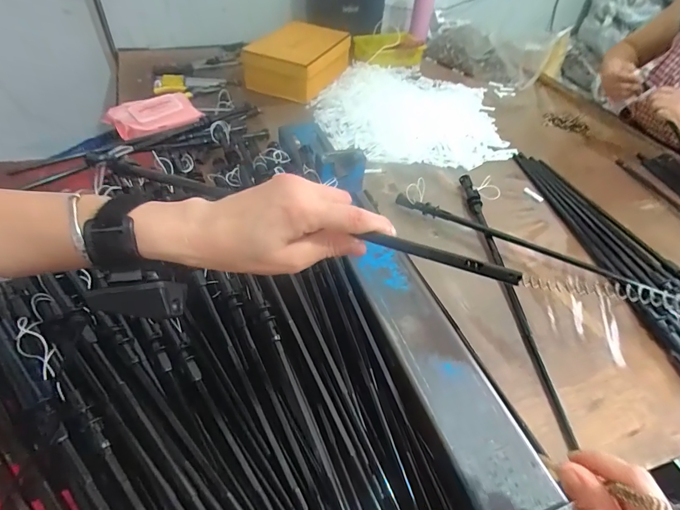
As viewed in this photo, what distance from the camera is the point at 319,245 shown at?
26.9 centimetres

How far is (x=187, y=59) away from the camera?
1.079 meters

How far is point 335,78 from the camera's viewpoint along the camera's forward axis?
1005 millimetres

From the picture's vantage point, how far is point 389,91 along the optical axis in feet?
3.428

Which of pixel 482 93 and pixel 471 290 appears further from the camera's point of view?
pixel 482 93

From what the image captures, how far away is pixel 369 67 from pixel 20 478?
112.9cm

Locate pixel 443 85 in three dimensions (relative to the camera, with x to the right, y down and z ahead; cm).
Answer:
(29.8, -49.2, 109.1)

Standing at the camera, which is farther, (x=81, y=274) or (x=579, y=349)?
(x=579, y=349)

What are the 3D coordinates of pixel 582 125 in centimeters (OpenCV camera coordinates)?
(61.2, -32.8, 95.3)

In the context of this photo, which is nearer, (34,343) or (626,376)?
(34,343)

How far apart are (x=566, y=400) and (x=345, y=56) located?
3.082ft

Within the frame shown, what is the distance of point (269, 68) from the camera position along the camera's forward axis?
90.9 centimetres

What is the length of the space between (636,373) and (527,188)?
0.379 meters

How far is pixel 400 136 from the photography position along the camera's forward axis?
1.140 m

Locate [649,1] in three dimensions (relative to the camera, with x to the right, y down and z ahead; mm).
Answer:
(1285, -1052, 1567)

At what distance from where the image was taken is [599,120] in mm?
926

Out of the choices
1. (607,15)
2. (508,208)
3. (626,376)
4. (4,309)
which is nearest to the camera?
(4,309)

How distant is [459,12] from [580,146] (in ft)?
2.561

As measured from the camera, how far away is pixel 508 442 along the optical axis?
1.206 feet

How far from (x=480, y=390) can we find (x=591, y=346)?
25.0 centimetres

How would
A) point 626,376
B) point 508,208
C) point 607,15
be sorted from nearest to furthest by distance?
point 626,376 → point 508,208 → point 607,15

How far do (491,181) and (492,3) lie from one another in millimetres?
1119

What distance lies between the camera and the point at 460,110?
1134mm
